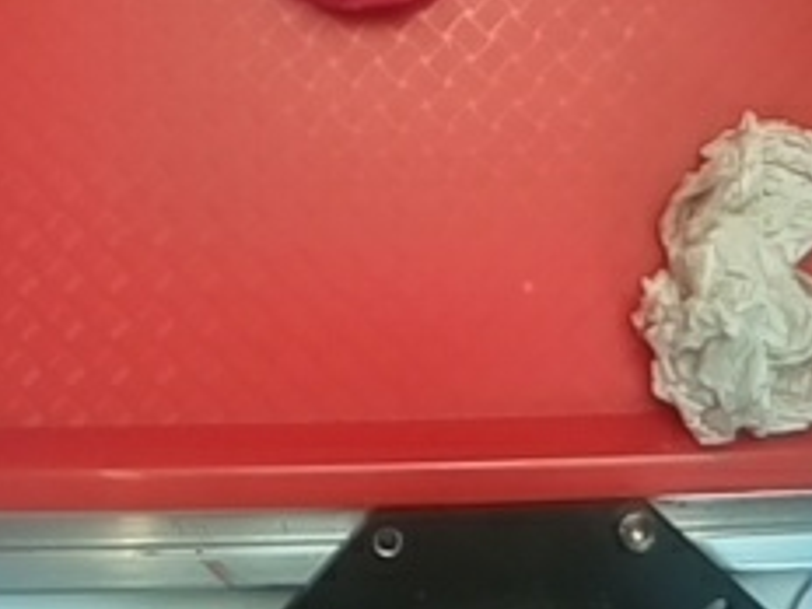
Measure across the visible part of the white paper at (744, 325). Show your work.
True size ≈ 7.6 cm
Endpoints: (735, 128), (750, 436)
Apparent size = √((750 − 735)² + (436 − 128)²) = 308 px
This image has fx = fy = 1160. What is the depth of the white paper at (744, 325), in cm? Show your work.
Distance = focal length × true size ÷ apparent size = 1160 × 7.6 ÷ 308 = 28.6 cm
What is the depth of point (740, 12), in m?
0.302
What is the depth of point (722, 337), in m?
0.268
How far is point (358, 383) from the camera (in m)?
0.294
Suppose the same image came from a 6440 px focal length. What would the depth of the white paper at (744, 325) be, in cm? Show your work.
Distance = focal length × true size ÷ apparent size = 6440 × 7.6 ÷ 308 = 158.9 cm
